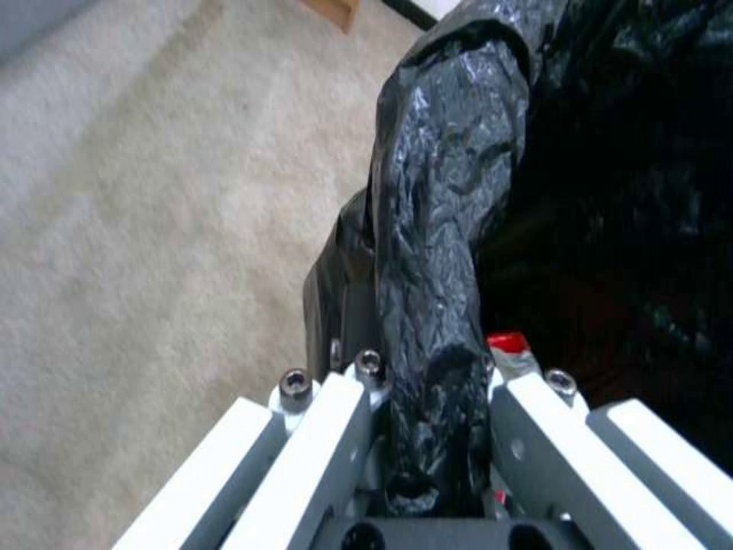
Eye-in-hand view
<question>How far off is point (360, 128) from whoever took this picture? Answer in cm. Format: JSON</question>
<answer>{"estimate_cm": 84.4}</answer>
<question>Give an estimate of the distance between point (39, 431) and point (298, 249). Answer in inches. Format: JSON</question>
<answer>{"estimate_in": 13.9}</answer>
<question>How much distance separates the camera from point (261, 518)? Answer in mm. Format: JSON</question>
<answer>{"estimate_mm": 62}</answer>
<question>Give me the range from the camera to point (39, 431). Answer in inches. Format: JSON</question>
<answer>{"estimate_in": 13.8}</answer>
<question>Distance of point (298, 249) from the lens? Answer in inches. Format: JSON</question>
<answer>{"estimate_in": 23.8}</answer>
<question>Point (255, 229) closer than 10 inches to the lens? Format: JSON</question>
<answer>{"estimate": false}</answer>
